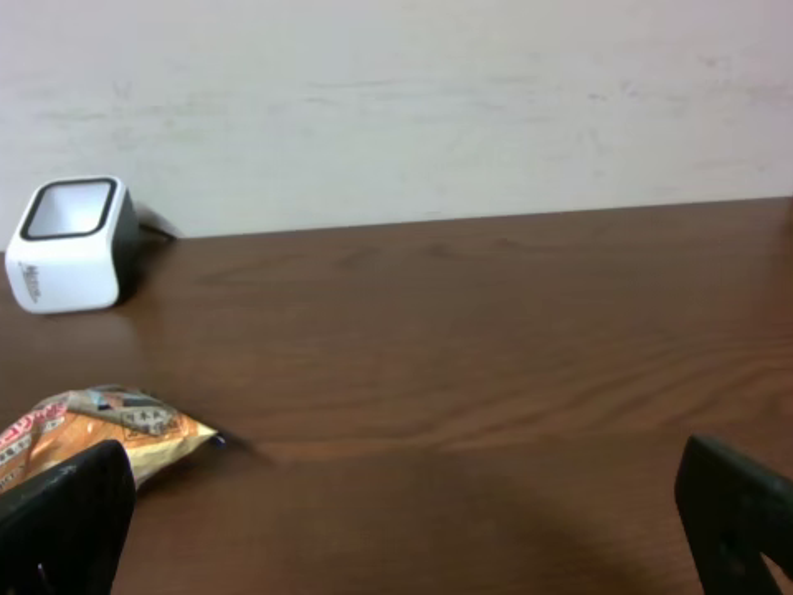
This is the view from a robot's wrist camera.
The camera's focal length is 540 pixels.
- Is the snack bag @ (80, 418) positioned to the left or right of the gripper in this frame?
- My answer: left.
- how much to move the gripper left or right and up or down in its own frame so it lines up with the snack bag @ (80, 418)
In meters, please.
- It's 0.147 meters to the left and 0.083 meters down.
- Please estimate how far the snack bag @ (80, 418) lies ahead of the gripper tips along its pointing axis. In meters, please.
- That'd be 0.127 meters.
